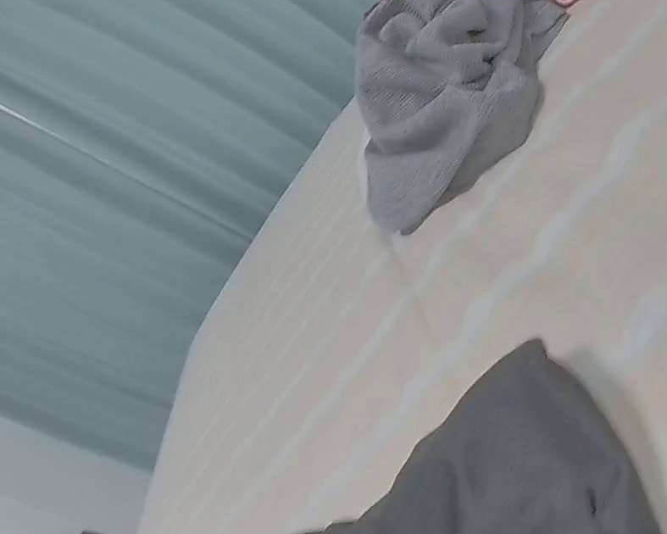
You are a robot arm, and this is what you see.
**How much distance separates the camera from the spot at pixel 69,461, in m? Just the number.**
2.181

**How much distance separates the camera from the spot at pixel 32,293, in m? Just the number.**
1.823

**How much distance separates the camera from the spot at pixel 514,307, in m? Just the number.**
0.197

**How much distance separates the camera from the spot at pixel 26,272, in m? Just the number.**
1.773

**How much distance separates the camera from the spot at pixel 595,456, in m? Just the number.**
0.106

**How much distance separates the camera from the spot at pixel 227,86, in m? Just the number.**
1.482

